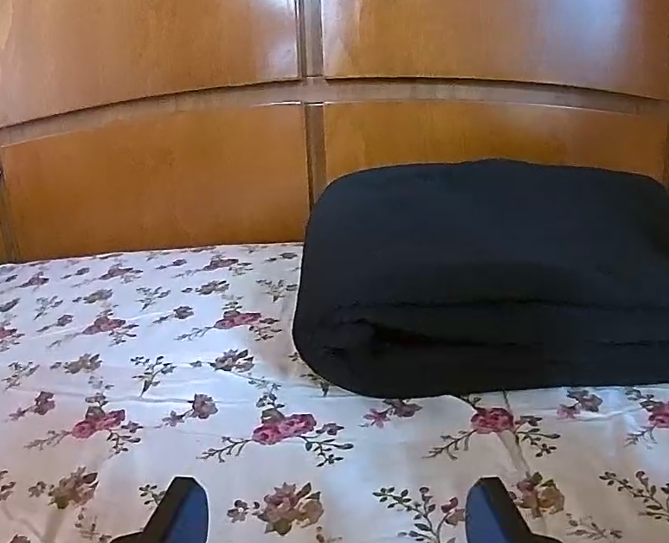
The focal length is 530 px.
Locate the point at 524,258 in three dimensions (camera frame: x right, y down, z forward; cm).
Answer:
(9.2, -0.8, 24.7)

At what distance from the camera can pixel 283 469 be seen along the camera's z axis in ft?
0.695

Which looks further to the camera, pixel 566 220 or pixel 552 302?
pixel 566 220

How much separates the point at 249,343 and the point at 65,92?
40.5 cm

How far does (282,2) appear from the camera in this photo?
479 millimetres

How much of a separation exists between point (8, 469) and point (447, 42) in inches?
19.58

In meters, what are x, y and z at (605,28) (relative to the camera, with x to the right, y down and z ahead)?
(0.274, -0.261, 0.459)

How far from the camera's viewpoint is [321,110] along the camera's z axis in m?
0.514

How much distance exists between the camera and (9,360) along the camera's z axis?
0.321 metres

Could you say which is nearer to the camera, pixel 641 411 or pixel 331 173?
pixel 641 411

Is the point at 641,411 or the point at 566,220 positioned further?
the point at 566,220

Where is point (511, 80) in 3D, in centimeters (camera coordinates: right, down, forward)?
(17.4, -19.5, 48.9)

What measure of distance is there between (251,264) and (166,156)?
7.16 inches

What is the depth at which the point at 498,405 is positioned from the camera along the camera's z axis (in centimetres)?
23.9

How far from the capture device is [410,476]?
200 mm

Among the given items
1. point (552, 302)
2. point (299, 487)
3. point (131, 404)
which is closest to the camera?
point (299, 487)

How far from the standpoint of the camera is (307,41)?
49.2 centimetres

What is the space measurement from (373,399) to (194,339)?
13.4 centimetres

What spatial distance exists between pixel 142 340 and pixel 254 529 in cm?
18.7

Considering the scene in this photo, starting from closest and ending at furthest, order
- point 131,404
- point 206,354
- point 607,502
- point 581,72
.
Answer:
point 607,502 → point 131,404 → point 206,354 → point 581,72

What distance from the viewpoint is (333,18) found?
481mm

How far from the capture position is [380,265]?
249 millimetres

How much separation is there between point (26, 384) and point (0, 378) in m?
0.031
